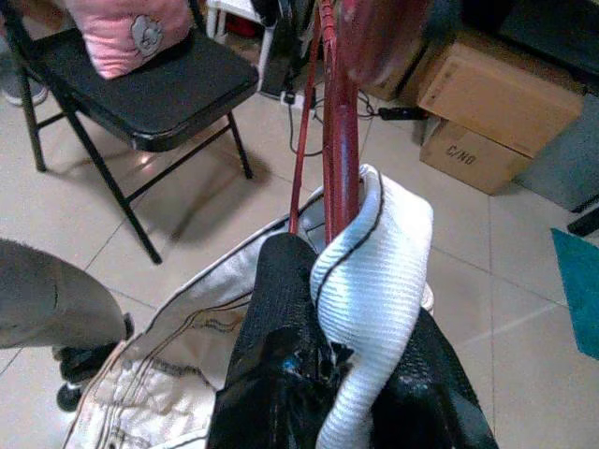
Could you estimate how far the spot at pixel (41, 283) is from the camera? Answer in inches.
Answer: The spot at pixel (41, 283) sits about 12.9 inches away.
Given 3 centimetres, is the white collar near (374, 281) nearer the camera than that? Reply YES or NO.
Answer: NO
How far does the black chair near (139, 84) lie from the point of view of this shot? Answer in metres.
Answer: It's 0.803 metres away.
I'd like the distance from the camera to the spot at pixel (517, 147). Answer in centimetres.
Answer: 127.8 centimetres or so.
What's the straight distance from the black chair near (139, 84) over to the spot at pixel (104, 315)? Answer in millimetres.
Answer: Somewhere around 549 millimetres.
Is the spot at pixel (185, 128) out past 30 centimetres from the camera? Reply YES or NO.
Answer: YES
